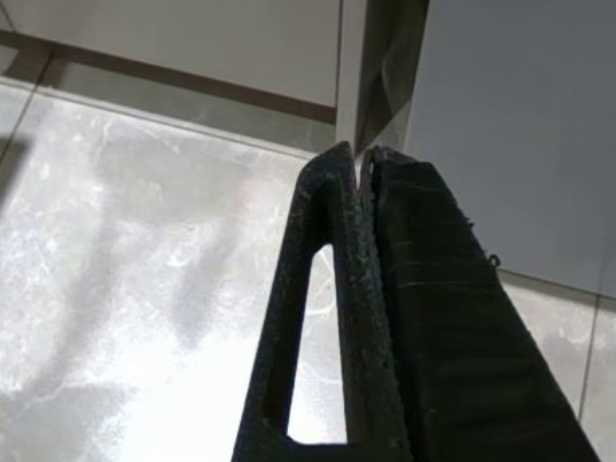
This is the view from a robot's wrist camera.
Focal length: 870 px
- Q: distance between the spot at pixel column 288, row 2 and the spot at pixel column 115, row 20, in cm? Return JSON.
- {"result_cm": 20.7}
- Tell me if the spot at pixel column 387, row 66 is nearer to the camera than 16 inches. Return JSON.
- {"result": false}
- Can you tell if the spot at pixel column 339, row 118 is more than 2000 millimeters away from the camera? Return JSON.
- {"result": false}
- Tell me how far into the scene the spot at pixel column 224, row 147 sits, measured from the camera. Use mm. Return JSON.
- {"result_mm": 941}
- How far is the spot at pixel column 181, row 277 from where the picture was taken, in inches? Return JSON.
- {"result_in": 35.1}
